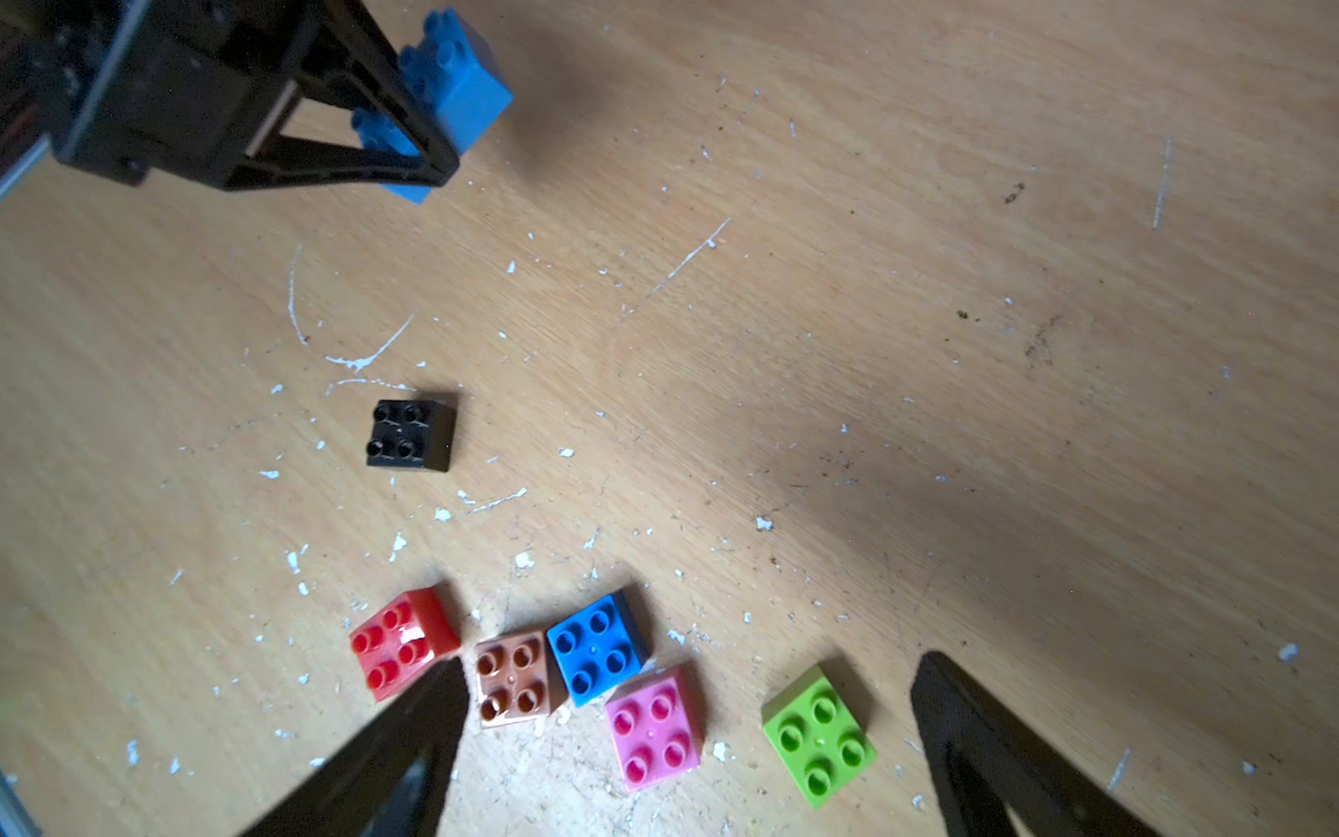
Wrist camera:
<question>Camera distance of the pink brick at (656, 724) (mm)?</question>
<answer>Depth: 188 millimeters.</answer>
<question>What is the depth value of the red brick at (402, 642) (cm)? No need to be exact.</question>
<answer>It's roughly 21 centimeters from the lens.</answer>
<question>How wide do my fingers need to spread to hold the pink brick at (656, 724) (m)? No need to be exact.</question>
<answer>Just about 0.03 meters.</answer>
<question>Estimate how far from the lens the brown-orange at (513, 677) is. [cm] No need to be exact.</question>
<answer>Roughly 20 centimeters.</answer>
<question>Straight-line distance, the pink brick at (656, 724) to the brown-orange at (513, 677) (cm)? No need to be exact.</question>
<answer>Around 6 centimeters, point to point.</answer>
